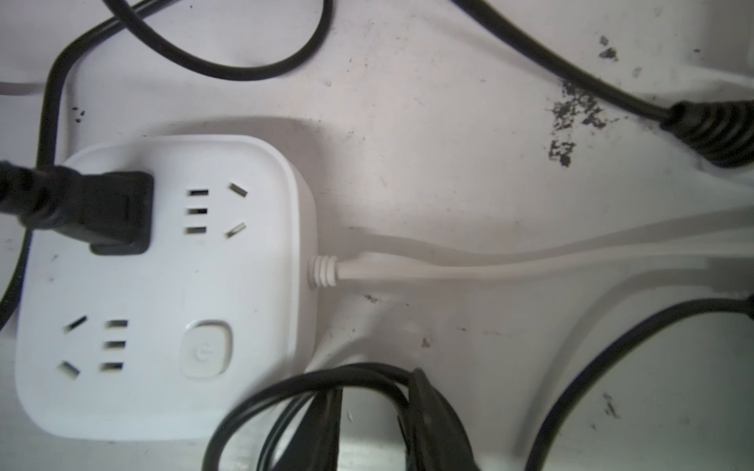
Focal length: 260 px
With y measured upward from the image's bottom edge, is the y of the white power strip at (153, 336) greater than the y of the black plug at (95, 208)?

no

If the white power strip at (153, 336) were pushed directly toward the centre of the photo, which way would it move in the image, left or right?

right

